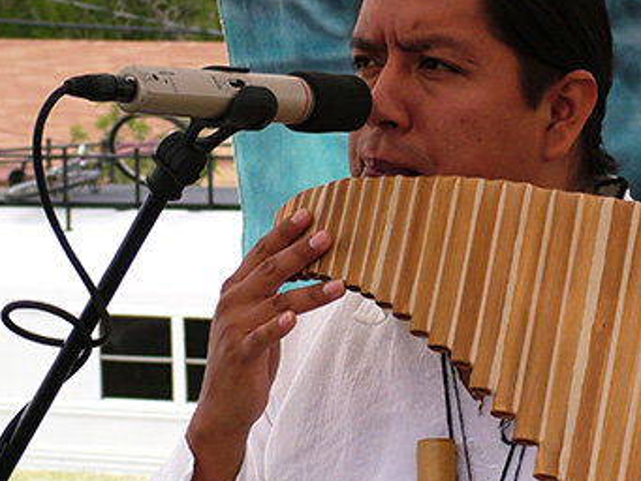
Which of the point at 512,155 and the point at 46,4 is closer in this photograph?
the point at 512,155

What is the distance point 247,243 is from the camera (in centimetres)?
293

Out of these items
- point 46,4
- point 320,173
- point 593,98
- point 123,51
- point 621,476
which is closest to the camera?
point 621,476

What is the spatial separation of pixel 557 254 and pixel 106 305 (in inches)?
16.0

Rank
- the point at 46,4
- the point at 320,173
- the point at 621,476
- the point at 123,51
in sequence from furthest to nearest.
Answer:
the point at 46,4 > the point at 123,51 > the point at 320,173 > the point at 621,476

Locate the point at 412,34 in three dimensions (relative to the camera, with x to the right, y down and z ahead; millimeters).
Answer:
(89, -197, 1509)

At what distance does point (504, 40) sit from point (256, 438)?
1.56ft

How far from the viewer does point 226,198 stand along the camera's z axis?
41.2 ft

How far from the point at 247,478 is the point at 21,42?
60.6 ft

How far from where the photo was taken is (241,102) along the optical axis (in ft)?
4.48

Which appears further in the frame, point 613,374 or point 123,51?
point 123,51

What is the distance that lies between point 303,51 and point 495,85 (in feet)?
4.27

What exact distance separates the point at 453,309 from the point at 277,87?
25 centimetres

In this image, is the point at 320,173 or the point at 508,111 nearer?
the point at 508,111

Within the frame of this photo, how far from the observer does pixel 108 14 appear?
830 inches

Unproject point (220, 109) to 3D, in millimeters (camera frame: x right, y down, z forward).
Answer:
(-84, -111, 1351)

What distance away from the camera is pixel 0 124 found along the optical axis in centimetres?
1748

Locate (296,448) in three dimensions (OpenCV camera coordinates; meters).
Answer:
(-0.02, 0.21, 1.56)

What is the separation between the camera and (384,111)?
4.95 ft

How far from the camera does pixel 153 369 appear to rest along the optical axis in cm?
929

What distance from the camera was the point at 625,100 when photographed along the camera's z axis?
268 centimetres

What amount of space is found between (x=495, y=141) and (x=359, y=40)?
17cm

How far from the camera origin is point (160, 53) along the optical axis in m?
16.9
